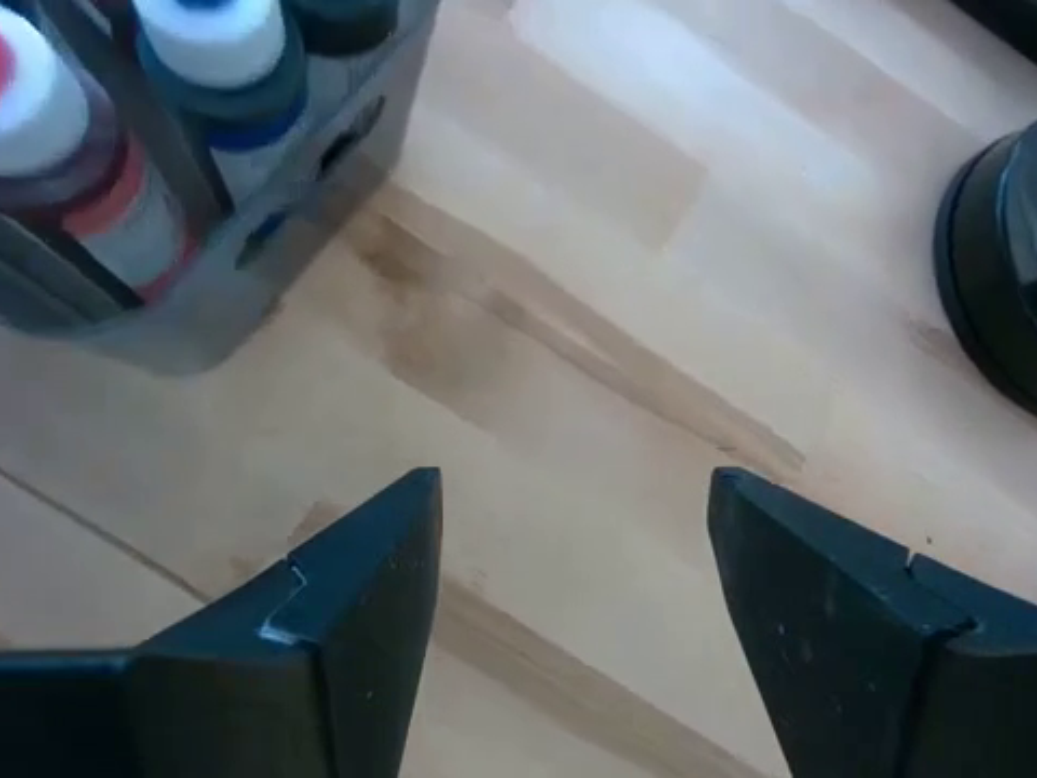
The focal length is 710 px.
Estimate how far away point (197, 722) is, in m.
0.04
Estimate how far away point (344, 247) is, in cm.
23.6
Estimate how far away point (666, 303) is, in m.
0.25
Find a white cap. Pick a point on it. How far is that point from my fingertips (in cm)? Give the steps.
Where the fingertips would meet: pixel (596, 507), depth: about 10.9 cm
White cap: pixel (214, 39), depth: about 14.0 cm
Forward = object depth - fingertip depth = 14.0 - 10.9 = 3.1 cm
Right of the fingertips: about -7.3 cm
Down from the fingertips: about -8.8 cm
Straight-line distance = sqrt(forward^2 + right^2 + down^2) = sqrt(3.1^2 + (-7.3)^2 + (-8.8)^2) = 11.8 cm
